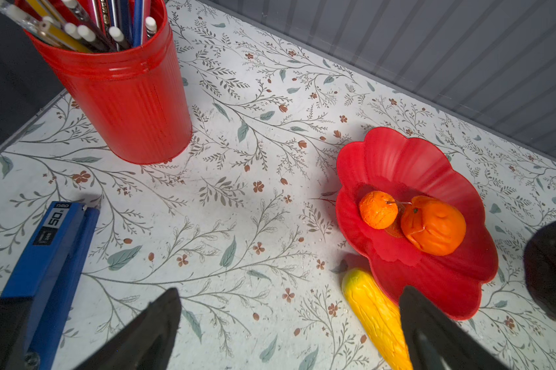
Input: Give the along-axis distance from the fingertip plane to the red scalloped fruit bowl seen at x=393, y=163. Tell me briefly.
Output: 11.1 inches from the fingertips.
Input: Is it a move to the right to line the TCP up with the red scalloped fruit bowl? Return a boolean.
Output: true
